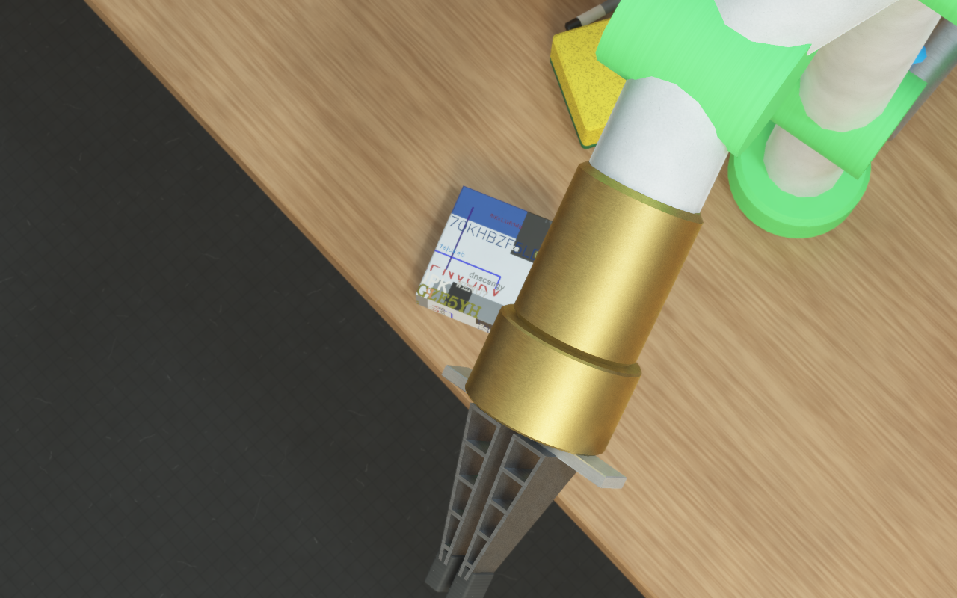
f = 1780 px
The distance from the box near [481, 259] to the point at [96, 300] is 1095 millimetres.
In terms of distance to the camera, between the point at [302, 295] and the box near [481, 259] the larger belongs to the point at [302, 295].
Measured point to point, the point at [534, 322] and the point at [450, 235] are 399 millimetres apart.
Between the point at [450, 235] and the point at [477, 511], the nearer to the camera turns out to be the point at [477, 511].
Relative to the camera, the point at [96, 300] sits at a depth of 2157 millimetres.
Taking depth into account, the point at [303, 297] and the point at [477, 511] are 1363 millimetres apart.
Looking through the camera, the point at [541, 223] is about 1174 millimetres away.
